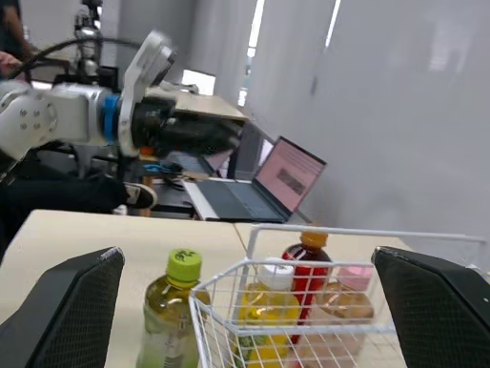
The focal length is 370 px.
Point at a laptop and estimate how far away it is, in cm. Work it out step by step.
Position in the image: (290, 172)
Edge pixels: (217, 215), (319, 159)
Size in the image = sqrt((319 - 217)**2 + (215 - 159)**2) = 116 px
True size ~ 33.2 cm
Distance = focal length * true size / size in the image = 370 * 33.2 / 116 = 105.9 cm
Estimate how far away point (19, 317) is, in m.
0.064
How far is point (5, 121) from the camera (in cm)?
32.8
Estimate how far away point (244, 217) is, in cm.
104.8
